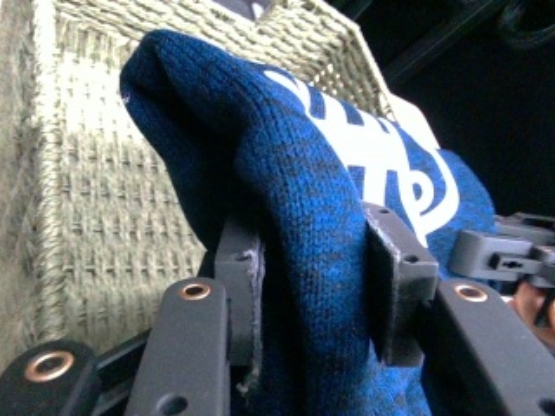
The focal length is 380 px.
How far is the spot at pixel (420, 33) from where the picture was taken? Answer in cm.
156.1
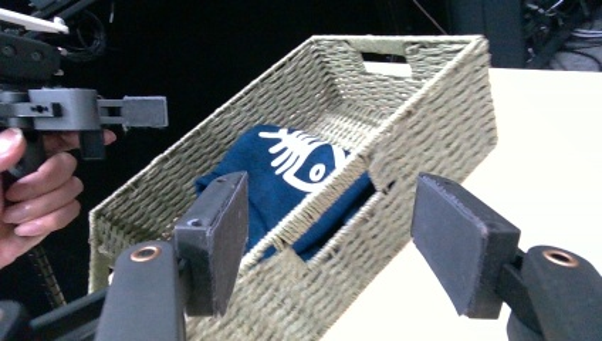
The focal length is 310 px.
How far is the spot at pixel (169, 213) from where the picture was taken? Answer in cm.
41.7
